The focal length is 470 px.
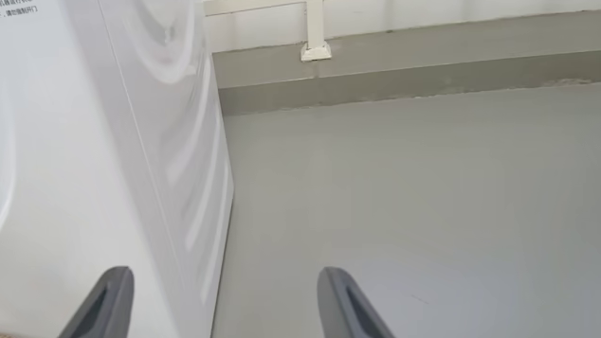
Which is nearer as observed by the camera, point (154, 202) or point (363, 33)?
point (154, 202)

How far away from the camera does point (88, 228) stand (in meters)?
0.355

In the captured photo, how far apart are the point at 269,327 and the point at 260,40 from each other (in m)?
0.768

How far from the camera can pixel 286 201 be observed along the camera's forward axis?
0.811m

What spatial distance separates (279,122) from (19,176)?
0.777 meters

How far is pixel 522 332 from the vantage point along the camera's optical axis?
568mm

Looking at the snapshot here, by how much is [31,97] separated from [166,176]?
15.9cm

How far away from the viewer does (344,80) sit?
104.9 centimetres

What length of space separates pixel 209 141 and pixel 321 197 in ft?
0.858

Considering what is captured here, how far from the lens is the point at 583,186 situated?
79.5cm

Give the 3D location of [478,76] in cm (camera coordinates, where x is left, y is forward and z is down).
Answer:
(-36.5, 106.5, -19.2)

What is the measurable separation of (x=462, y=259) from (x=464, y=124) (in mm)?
395

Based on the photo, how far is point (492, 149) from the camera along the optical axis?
907 millimetres

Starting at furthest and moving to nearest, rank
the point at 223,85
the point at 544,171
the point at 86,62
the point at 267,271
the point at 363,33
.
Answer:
the point at 363,33
the point at 223,85
the point at 544,171
the point at 267,271
the point at 86,62

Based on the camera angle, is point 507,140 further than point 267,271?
Yes

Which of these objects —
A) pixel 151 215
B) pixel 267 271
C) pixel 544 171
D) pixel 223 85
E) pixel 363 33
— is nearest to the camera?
pixel 151 215

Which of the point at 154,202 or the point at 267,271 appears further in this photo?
the point at 267,271

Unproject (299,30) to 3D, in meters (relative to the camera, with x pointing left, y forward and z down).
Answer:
(0.006, 1.146, -0.329)

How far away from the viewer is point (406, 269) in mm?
664

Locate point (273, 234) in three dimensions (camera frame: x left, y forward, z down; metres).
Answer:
(0.042, 0.737, 0.105)

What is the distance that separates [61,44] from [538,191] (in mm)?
739

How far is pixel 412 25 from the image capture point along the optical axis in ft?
3.985

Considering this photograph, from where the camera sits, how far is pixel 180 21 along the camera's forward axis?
51.1 cm
